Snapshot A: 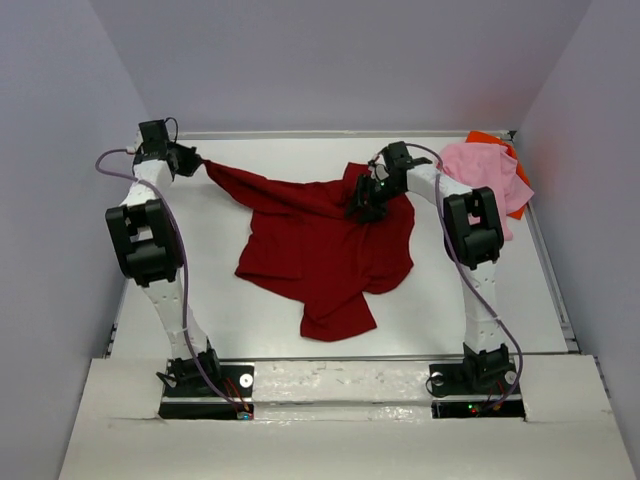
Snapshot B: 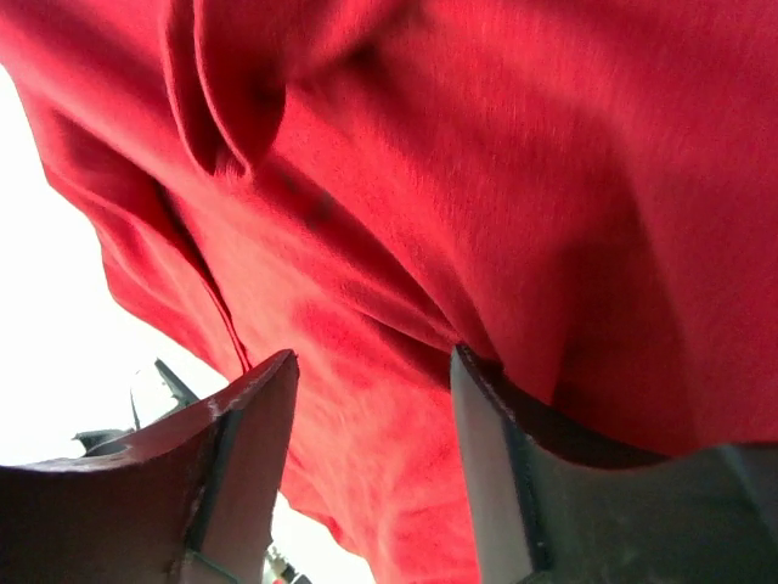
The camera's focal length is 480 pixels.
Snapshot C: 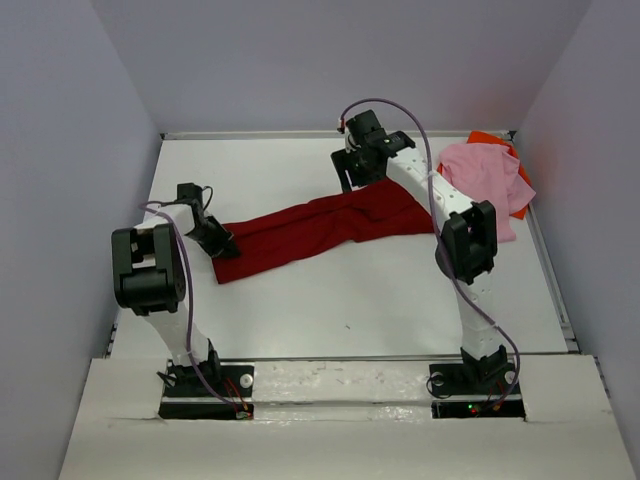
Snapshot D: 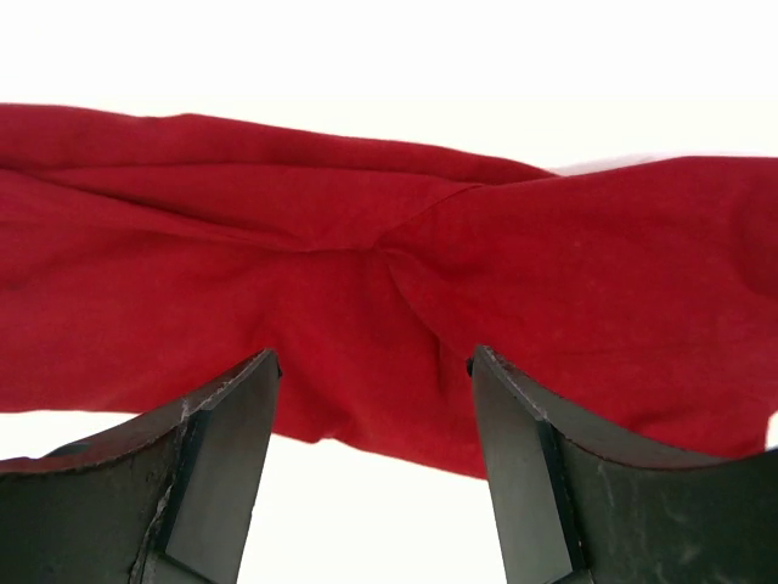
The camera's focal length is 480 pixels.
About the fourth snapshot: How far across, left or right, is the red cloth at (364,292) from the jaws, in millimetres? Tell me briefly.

About 8mm to the left, I think.

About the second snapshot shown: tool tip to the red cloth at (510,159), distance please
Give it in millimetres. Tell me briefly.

It's 74mm.

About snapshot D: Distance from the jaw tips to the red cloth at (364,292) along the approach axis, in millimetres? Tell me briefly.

The red cloth at (364,292): 85mm.

